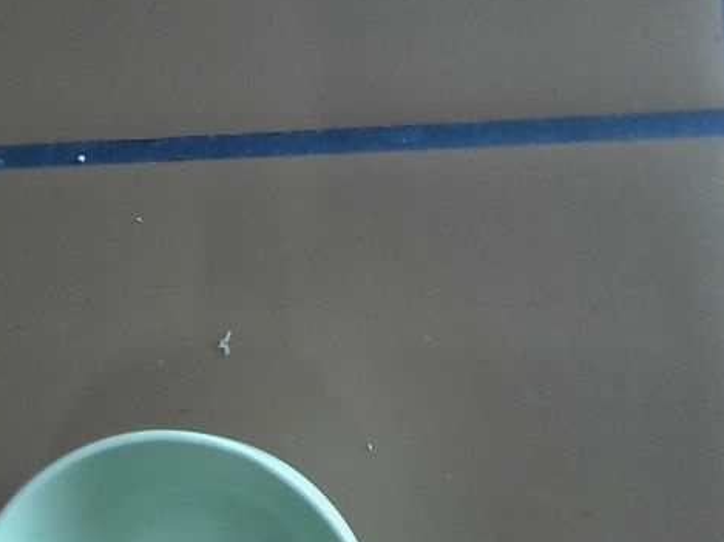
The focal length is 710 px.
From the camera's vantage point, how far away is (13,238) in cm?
28.2

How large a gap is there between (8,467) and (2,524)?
0.209ft

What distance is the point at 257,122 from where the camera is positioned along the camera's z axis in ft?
0.896

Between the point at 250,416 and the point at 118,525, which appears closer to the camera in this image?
the point at 118,525

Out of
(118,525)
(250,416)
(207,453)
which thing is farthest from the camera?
(250,416)

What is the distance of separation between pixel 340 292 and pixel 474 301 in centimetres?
4.9

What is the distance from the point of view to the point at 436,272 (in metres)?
0.262

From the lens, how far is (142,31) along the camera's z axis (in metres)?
0.280

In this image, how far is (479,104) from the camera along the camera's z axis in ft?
0.866

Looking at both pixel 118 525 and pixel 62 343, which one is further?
pixel 62 343

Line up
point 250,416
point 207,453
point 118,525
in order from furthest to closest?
1. point 250,416
2. point 118,525
3. point 207,453

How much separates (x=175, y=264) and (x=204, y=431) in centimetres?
6.4

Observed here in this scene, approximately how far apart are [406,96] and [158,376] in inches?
5.58

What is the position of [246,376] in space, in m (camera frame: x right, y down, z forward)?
(-0.043, 0.039, 0.268)

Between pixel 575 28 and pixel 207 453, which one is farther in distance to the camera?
pixel 575 28

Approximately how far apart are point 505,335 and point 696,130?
100 mm

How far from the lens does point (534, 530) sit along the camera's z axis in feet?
0.828

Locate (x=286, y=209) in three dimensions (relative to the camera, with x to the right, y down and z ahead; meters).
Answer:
(-0.029, -0.023, 0.270)

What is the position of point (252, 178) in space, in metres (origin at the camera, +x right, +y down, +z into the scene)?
(-0.042, -0.036, 0.272)

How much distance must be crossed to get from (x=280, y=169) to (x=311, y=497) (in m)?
0.121

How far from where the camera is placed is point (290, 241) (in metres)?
0.269

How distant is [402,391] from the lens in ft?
0.856

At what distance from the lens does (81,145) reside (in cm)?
28.1
